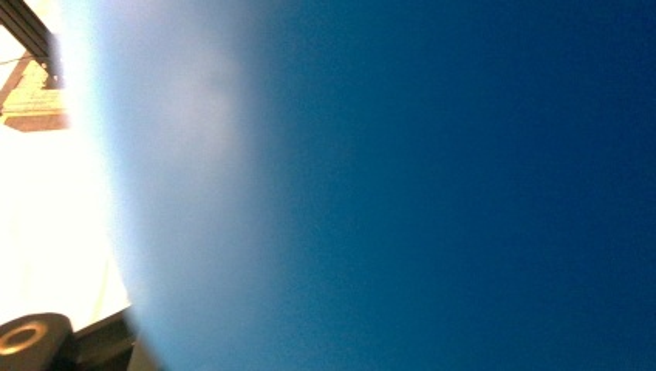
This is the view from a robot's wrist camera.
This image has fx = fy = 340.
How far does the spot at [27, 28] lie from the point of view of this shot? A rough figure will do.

113 cm from the camera.

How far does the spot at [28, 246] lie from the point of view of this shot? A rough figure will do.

30 cm from the camera.

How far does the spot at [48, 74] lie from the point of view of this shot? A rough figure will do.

125 cm from the camera.

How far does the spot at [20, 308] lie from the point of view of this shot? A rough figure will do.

28 cm from the camera.

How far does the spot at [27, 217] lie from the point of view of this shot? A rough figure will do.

31 cm from the camera.

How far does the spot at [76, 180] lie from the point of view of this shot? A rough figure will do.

37 cm from the camera.

